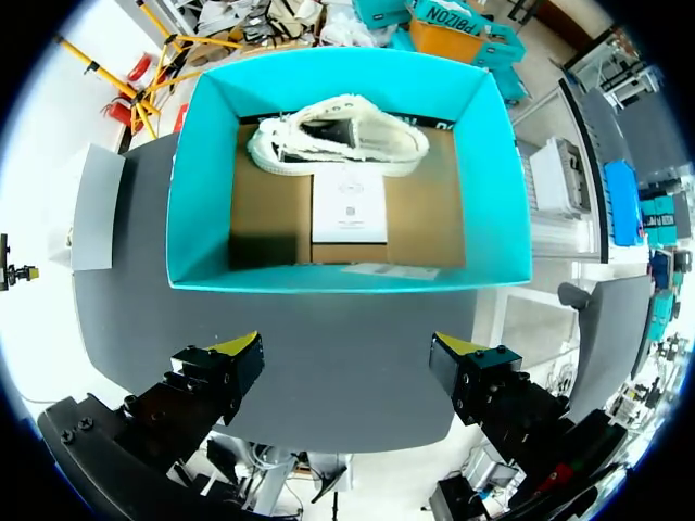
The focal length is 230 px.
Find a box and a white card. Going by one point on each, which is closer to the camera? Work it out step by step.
Box: pixel (348, 71), depth ≈ 22.8 cm
White card: pixel (350, 202), depth ≈ 34.6 cm
Depths: 22.8 < 34.6
Answer: box
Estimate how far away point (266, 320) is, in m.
0.348
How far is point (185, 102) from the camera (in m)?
1.071
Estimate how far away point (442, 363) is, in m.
0.100
